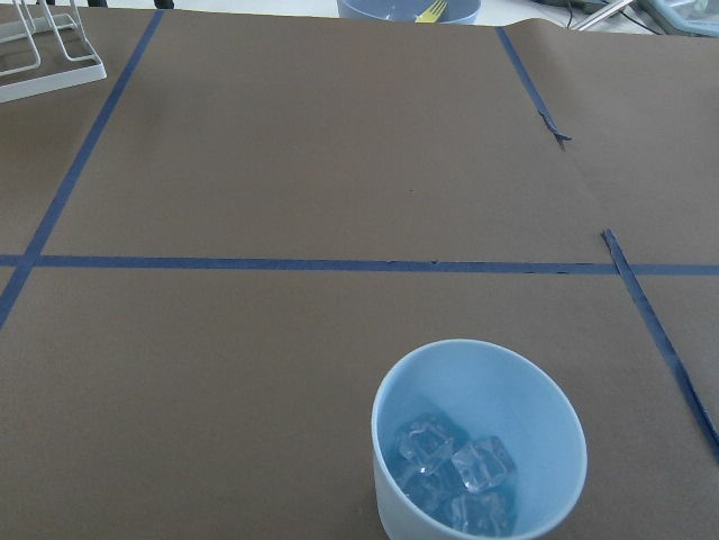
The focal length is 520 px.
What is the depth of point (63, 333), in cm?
30.2
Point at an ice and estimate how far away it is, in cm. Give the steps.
Pixel: (483, 461)
Opposite edges: (461, 475), (505, 452)
Size in pixels = sqrt((505 - 461)**2 + (475 - 452)**2) = 50 px
Physical size ~ 2.3 cm
Distance from the camera = focal length * physical size / size in pixels = 520 * 2.3 / 50 = 23.9 cm
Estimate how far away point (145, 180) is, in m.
0.397
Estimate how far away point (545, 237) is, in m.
0.385
